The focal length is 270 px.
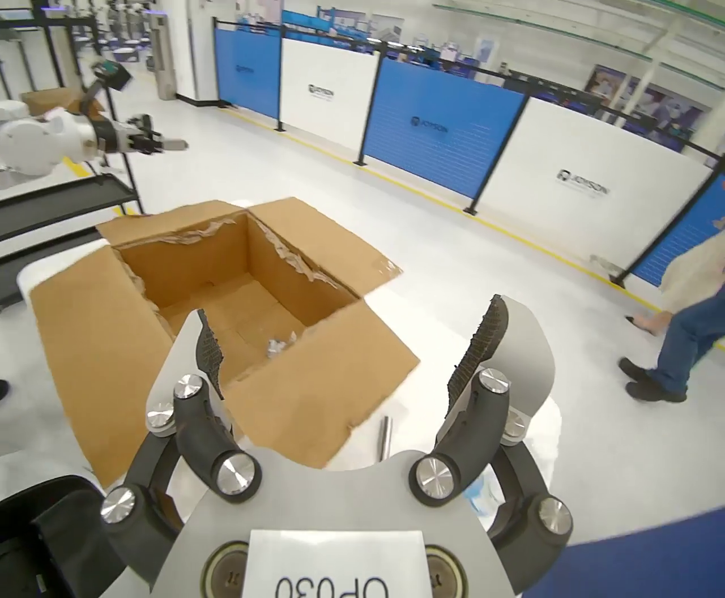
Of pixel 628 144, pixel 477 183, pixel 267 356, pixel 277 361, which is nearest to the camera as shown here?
pixel 277 361

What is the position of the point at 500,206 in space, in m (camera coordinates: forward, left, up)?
(2.636, -1.504, 0.842)

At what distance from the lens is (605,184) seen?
2081 millimetres

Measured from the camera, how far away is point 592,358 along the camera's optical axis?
1.590 m

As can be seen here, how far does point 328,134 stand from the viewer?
11.164 ft

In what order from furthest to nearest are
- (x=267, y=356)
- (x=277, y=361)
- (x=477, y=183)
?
(x=477, y=183), (x=267, y=356), (x=277, y=361)

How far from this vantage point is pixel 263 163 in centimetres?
277.0

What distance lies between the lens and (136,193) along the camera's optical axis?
1364mm

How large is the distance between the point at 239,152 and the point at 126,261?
2.996 meters

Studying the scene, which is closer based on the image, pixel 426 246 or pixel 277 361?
pixel 277 361

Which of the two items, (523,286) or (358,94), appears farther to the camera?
(358,94)

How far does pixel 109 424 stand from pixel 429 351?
0.524 metres

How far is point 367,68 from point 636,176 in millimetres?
2676

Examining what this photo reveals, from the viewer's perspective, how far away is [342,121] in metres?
3.204

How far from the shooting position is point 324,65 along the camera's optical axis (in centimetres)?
299.5

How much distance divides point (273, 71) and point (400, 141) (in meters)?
1.977

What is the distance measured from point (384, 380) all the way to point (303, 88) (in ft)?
13.093

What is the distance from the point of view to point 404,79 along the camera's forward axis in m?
2.600

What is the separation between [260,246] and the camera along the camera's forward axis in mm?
537

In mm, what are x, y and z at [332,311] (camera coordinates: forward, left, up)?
(469, 31, -35)

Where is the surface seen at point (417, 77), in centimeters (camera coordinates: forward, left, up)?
(252.4, -66.1, 206.9)

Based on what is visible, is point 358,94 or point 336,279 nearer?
point 336,279

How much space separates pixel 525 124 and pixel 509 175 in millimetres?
437
